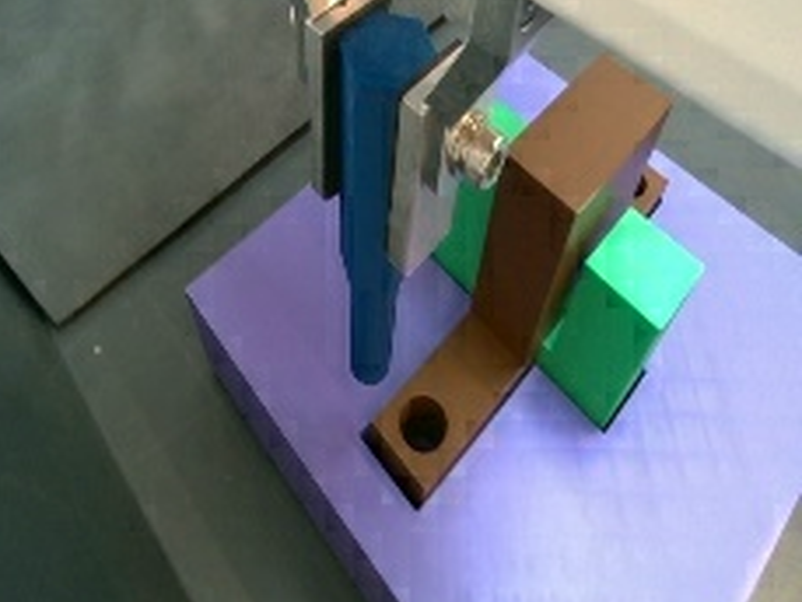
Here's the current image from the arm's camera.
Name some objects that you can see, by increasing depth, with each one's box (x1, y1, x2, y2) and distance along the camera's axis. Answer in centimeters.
1. brown plastic bracket: [364, 56, 669, 508], 18.2 cm
2. green plastic block: [539, 210, 704, 427], 19.0 cm
3. green plastic block: [434, 102, 525, 290], 25.0 cm

